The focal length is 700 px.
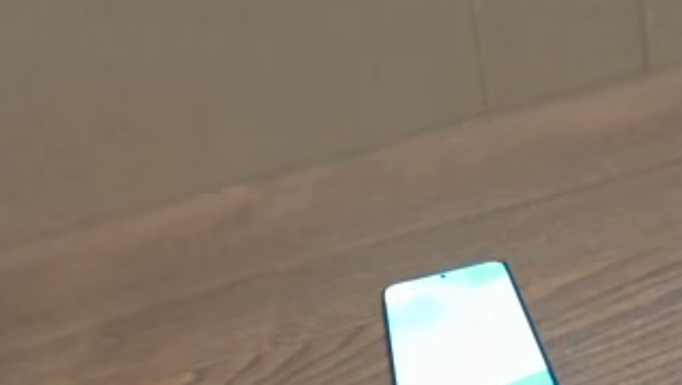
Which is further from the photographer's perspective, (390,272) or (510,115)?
(510,115)

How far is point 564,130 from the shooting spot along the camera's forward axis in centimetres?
56.5

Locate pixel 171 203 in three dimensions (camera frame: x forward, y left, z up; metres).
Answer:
(0.632, 0.152, -0.010)

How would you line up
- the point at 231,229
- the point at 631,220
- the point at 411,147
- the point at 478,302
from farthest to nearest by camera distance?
1. the point at 411,147
2. the point at 231,229
3. the point at 631,220
4. the point at 478,302

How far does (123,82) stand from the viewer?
23.56 inches

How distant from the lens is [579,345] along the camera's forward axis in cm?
34.3

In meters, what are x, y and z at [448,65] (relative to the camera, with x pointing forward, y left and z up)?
(0.613, -0.094, 0.109)

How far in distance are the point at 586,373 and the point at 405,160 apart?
0.970 feet

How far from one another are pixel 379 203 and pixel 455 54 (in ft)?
0.54

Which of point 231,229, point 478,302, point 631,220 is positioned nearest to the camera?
point 478,302

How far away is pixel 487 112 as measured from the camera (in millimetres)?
631

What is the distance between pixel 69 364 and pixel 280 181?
239 millimetres

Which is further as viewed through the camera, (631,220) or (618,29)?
(618,29)

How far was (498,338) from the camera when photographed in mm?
351

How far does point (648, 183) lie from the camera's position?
0.46 metres

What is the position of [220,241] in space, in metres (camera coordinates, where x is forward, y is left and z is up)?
(0.544, 0.093, -0.039)

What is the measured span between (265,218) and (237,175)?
3.60 inches

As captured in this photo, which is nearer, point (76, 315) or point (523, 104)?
point (76, 315)

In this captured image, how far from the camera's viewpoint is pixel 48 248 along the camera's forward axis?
0.61m

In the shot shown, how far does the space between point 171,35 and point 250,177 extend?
0.455 feet

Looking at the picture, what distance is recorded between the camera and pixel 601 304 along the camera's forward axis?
36.7 centimetres

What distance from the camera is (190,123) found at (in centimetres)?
61.6

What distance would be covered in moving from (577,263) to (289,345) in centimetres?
17.5
